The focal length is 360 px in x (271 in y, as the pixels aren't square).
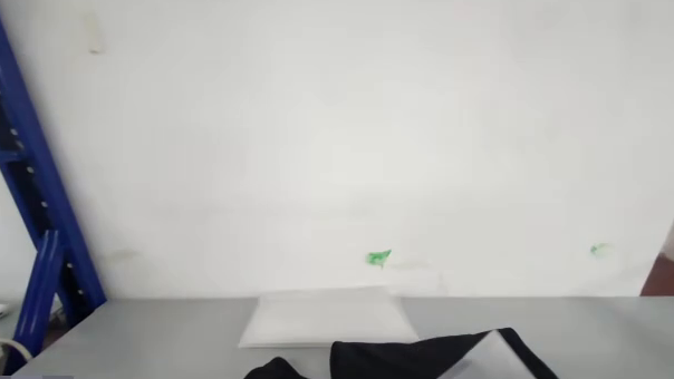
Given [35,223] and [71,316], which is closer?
[35,223]

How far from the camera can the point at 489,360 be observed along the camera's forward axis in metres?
0.232

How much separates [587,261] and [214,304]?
1.947 ft

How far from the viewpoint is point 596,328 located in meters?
0.474

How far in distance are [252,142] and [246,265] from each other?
0.241 m

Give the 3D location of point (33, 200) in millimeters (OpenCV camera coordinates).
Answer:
(-388, 23, 490)

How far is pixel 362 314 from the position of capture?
474 millimetres

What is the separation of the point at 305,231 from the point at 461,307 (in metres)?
0.288

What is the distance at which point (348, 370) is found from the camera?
347 millimetres

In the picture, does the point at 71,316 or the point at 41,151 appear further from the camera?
the point at 71,316

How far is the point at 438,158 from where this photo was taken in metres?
0.490

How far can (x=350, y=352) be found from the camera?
1.202ft

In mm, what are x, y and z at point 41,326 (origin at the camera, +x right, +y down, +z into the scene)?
(-381, 238, 464)

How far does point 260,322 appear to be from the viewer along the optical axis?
1.473 ft

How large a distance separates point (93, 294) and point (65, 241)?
0.124m

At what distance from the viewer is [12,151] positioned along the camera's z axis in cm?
44.9

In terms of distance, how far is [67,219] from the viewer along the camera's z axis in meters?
0.507

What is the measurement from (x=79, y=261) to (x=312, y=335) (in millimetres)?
375

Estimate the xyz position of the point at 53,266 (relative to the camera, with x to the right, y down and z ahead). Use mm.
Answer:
(-381, 141, 497)

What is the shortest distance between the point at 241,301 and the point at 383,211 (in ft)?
0.946
